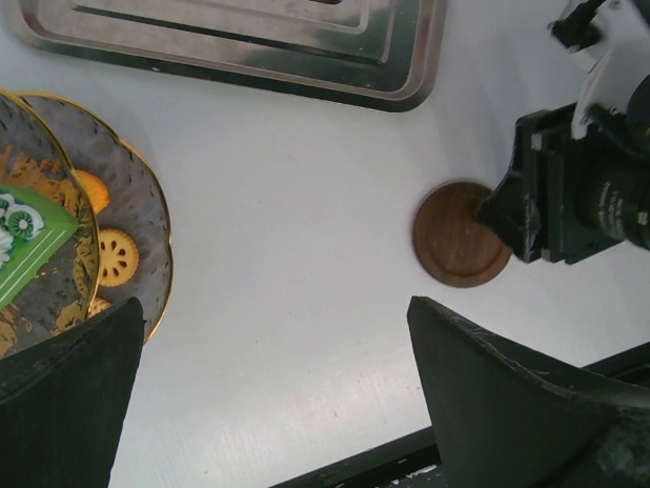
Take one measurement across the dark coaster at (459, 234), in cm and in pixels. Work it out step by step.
Actual size ≈ 9.1 cm
Edges: (440, 185), (474, 286)
Size in the image = √((474 − 440)² + (286 − 185)²) = 107 px
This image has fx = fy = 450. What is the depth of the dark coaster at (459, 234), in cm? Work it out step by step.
Distance from the camera = focal length × actual size ÷ size in the image = 450 × 9.1 ÷ 107 = 38.3 cm
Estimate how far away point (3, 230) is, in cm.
21.8
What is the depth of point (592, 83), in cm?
24.5
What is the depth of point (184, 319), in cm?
37.4
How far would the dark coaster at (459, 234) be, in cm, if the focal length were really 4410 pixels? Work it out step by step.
Distance from the camera = focal length × actual size ÷ size in the image = 4410 × 9.1 ÷ 107 = 375.1 cm
